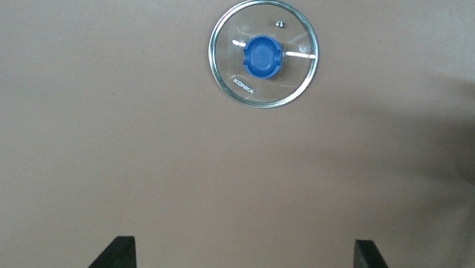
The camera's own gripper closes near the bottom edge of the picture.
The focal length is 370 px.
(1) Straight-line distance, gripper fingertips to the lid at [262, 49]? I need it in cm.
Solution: 40.1
